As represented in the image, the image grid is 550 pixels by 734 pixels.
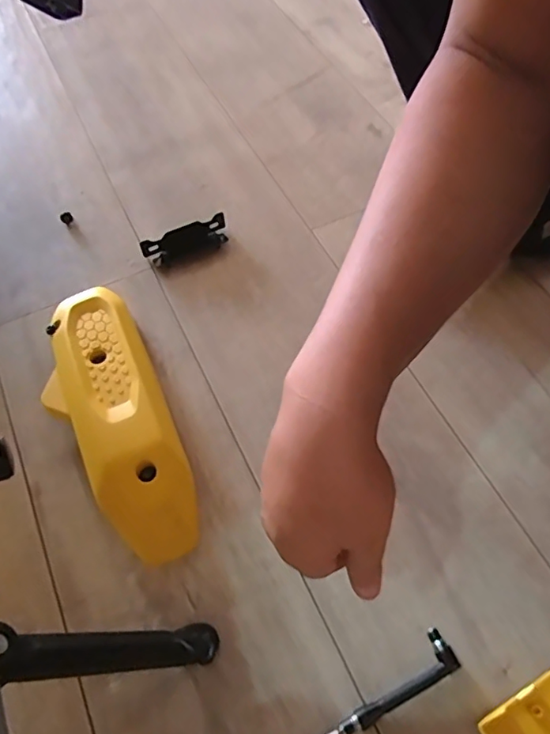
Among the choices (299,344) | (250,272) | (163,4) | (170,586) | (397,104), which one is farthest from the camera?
(163,4)

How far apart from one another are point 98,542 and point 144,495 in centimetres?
7.3

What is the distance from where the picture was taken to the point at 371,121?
788mm

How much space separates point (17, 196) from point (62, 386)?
336 millimetres

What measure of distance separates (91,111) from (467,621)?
792 mm

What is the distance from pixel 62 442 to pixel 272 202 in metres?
0.402

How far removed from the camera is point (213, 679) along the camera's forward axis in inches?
16.94

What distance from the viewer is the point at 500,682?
0.429 m

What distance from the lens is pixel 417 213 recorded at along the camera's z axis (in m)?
0.278

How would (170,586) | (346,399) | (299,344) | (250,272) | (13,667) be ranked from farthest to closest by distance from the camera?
(250,272) > (299,344) > (170,586) > (13,667) > (346,399)

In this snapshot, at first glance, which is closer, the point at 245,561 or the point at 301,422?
the point at 301,422

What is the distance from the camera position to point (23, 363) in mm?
582

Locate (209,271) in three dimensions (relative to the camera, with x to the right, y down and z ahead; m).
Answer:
(-0.079, -0.115, 0.644)

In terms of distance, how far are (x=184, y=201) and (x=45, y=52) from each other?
0.452 meters

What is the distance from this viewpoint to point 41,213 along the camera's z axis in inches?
27.41

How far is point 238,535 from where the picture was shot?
485 millimetres

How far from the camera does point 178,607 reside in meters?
0.458

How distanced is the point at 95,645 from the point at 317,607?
183mm

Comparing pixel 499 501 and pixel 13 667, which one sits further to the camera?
pixel 499 501

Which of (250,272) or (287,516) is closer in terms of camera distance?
(287,516)

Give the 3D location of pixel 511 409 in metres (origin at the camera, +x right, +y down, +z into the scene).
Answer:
(0.244, 0.044, 0.547)

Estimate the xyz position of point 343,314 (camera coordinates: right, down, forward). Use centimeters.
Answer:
(3.6, -2.7, 27.7)

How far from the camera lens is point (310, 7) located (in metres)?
0.954
